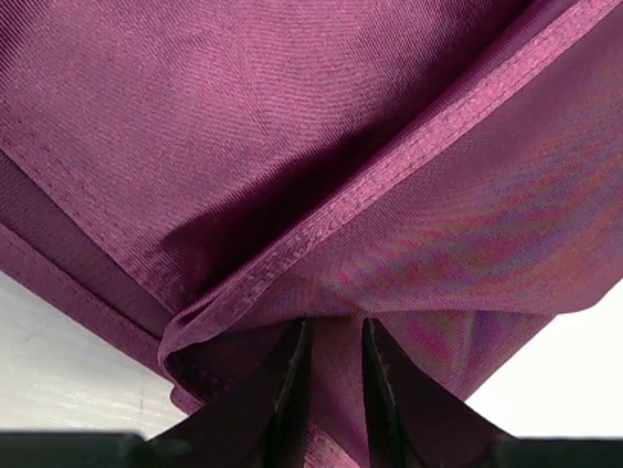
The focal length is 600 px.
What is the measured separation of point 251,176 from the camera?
0.13 meters

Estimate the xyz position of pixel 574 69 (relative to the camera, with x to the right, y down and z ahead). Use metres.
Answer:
(0.060, -0.038, 0.135)

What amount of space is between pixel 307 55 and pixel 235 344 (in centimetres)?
6.4

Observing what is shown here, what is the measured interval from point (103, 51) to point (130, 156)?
2.0 cm

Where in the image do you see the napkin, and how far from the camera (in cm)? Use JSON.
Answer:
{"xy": [313, 77], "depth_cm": 12.5}

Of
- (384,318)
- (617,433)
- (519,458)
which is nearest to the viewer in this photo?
(519,458)

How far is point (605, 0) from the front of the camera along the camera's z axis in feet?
0.41

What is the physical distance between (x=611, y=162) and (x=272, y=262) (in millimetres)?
89

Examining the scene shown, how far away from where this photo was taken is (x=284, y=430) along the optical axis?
0.08m

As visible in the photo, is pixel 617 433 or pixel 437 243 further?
pixel 617 433

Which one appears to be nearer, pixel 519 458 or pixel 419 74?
pixel 519 458

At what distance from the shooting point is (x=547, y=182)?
144mm

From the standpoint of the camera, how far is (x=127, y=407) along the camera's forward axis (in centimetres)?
14.8

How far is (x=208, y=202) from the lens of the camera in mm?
126

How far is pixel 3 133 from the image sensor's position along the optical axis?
0.11 meters

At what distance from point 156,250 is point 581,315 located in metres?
0.13

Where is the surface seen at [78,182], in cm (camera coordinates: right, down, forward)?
(-4.5, -1.0, 12.1)

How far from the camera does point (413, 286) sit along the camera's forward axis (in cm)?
14.3
